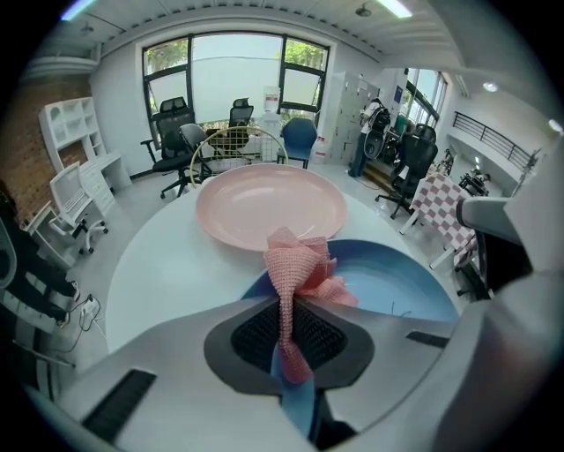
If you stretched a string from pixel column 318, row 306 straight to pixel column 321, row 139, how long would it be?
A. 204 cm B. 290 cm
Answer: B
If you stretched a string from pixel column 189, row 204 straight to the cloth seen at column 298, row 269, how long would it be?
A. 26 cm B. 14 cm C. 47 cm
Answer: A
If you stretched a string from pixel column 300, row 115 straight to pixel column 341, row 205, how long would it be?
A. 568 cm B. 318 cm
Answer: B
